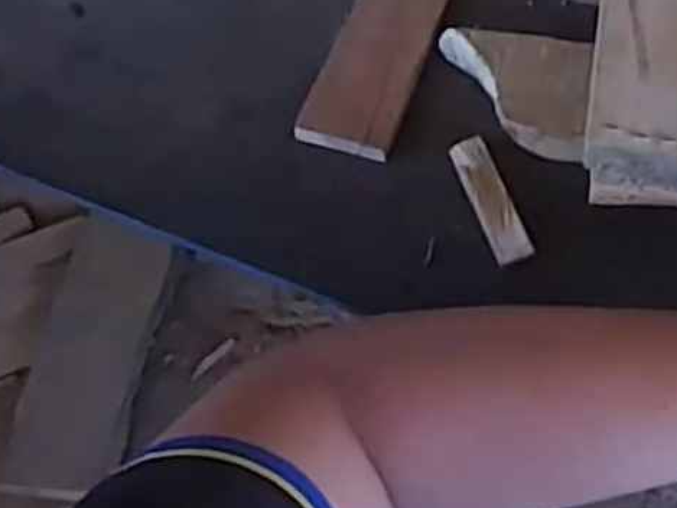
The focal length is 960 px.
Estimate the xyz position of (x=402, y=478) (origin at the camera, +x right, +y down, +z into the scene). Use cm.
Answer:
(2.7, 8.6, 37.7)

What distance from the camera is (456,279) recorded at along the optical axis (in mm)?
457

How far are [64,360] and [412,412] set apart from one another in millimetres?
905

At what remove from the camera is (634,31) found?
0.415m

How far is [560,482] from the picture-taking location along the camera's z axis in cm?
37.8

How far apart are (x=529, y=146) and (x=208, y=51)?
0.190 metres

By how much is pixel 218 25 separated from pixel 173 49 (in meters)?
0.028

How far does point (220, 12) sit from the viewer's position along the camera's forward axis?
1.792 feet

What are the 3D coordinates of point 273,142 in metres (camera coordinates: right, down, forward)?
(-0.031, -0.059, 0.510)

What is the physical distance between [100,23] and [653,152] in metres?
0.321

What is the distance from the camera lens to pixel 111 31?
1.813 ft

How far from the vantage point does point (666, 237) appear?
44.7cm

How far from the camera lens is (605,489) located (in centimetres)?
37.4

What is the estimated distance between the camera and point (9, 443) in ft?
3.882

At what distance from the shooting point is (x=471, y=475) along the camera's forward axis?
1.244 feet

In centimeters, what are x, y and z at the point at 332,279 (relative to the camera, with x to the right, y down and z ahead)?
(0.0, 1.2, 47.9)

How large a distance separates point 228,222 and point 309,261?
4.7 centimetres
